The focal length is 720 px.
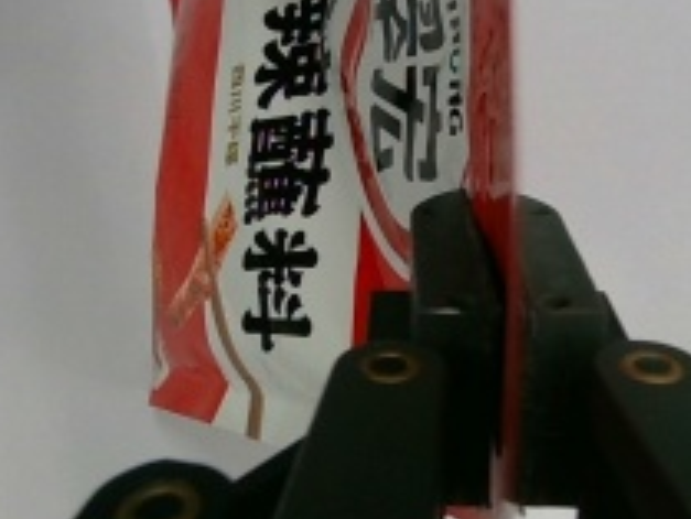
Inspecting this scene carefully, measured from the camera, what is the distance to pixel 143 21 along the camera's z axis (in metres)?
0.265

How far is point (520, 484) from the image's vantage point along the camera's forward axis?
7.8 centimetres

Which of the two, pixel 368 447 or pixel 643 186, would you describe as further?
pixel 643 186

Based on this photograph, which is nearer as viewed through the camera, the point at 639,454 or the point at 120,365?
the point at 639,454

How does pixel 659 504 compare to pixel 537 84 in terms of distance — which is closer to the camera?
pixel 659 504

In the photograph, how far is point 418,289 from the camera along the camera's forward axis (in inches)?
3.29

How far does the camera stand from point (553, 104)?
263mm

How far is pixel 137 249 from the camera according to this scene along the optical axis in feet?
0.832

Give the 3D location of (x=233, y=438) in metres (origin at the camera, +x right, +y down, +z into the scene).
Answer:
(-0.036, 0.058, 0.245)

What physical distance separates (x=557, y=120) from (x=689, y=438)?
220 millimetres

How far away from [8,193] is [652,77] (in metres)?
0.239

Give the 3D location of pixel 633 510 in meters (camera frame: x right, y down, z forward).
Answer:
(0.026, 0.022, 0.063)

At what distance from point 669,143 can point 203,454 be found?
0.200 m

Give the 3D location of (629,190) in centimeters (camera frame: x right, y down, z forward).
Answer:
(10.6, -2.6, 25.8)

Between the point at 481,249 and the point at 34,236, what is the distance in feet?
0.670

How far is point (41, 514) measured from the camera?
0.795 feet

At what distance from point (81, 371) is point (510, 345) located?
20.1 cm

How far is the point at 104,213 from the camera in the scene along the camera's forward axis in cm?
25.5

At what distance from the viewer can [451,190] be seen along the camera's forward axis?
11.2 centimetres

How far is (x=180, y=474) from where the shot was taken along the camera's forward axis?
2.50 inches

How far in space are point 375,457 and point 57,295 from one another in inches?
8.46
